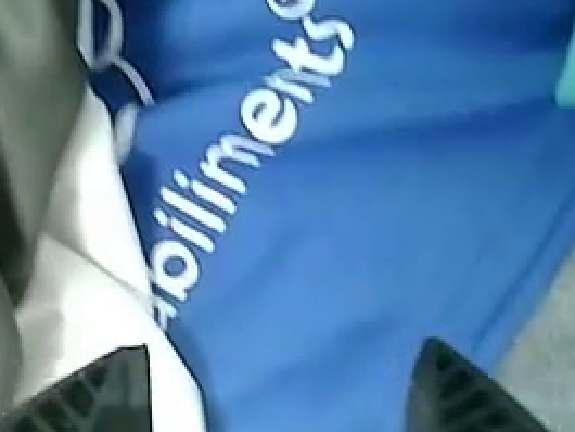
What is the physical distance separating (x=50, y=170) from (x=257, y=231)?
62 millimetres

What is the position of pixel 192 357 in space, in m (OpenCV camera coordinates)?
(-0.026, 0.039, 0.268)

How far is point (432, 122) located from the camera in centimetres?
24.9

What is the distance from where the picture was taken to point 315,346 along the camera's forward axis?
0.864ft

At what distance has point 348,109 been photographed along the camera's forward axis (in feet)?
0.816

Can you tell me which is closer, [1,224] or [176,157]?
[1,224]

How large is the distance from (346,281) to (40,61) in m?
0.100

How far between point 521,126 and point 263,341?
0.286 ft

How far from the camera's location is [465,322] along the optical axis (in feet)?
0.849

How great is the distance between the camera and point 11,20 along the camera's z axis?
20.9 centimetres

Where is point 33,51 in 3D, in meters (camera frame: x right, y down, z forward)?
(-0.055, -0.036, 0.210)

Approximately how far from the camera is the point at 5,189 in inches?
8.83

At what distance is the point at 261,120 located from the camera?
0.822 ft

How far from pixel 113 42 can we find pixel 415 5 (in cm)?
8.0

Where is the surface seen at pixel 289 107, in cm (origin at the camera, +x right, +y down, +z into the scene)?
(0.1, -2.8, 25.0)

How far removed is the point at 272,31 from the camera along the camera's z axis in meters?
0.251

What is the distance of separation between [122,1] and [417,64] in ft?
0.264

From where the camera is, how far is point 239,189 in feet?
0.860

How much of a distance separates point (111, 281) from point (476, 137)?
10.1cm
